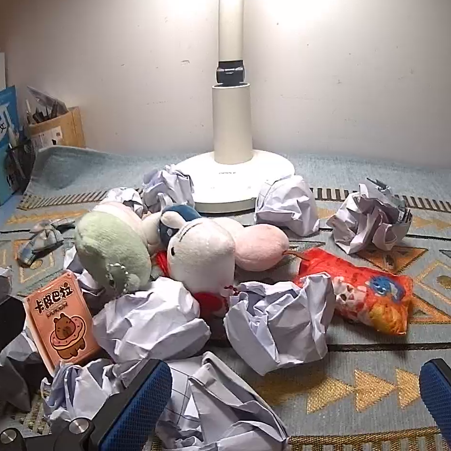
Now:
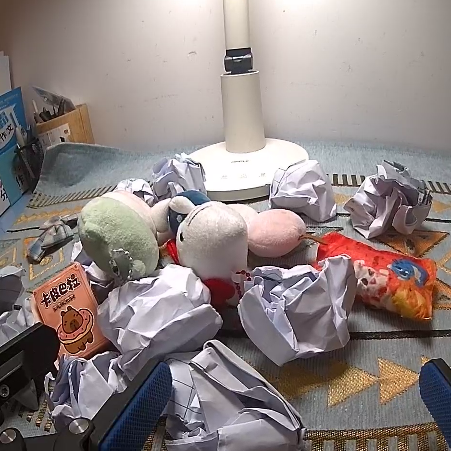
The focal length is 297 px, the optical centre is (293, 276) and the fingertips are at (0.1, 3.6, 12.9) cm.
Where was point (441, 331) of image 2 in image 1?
[416, 345]
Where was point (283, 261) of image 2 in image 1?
[267, 275]
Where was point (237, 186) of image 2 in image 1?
[224, 199]
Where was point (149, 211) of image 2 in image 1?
[140, 224]
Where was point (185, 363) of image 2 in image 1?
[183, 375]
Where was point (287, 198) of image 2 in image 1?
[272, 213]
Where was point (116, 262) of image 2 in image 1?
[112, 276]
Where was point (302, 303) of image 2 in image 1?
[284, 318]
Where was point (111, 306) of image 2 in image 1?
[108, 318]
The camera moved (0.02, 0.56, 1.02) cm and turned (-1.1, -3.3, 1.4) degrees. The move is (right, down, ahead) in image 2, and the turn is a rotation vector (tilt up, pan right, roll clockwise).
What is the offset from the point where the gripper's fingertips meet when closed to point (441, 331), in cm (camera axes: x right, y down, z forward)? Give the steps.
In image 1: (416, 345)
Lens distortion: too large to triangulate
Depth by eye: about 16.5 cm
Right of the camera: about 9.1 cm
Down from the camera: about 3.4 cm
Offset = (right, down, depth) - fingertips = (9.1, 3.4, 16.5) - (0.1, 3.6, 12.9) = (9.0, -0.2, 3.6) cm
Would closing now pinch that exact spot? no
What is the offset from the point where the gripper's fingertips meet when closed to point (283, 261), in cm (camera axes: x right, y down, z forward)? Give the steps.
In image 1: (267, 275)
Lens distortion: small
Without the rotation = (267, 275) rotated by (1.1, 3.3, -1.4) degrees = (284, 270)
Disparity in y = 270 - 261 = 9 px, too small to triangulate
Depth by eye: about 20.1 cm
Right of the camera = (x - centre x) * depth / focal length = (283 - 293) * 20.1 / 297 = -0.7 cm
Down from the camera = (y - centre y) * depth / focal length = (261 - 276) * 20.1 / 297 = -1.0 cm
Offset = (right, down, depth) - fingertips = (-0.7, -1.0, 20.1) - (0.1, 3.6, 12.9) = (-0.8, -4.6, 7.2) cm
Would closing now pinch that exact spot? no
